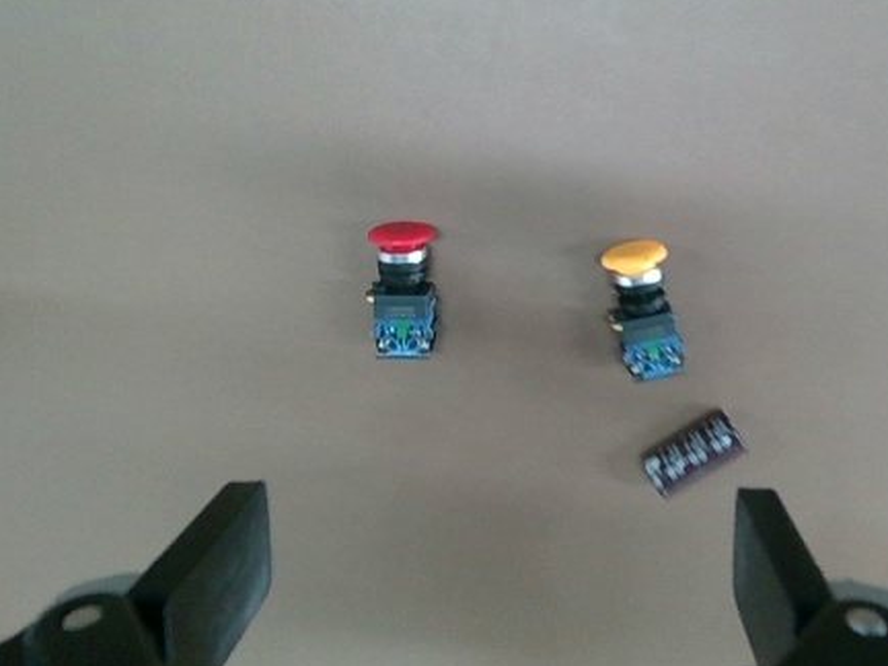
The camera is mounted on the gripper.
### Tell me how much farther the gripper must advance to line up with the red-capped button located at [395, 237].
~12.1 inches

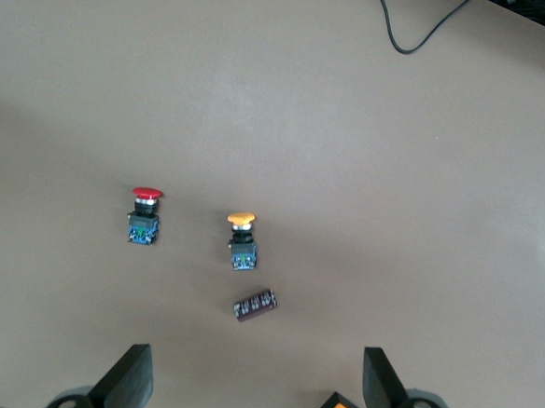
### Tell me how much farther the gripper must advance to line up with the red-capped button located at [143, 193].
~13.8 inches

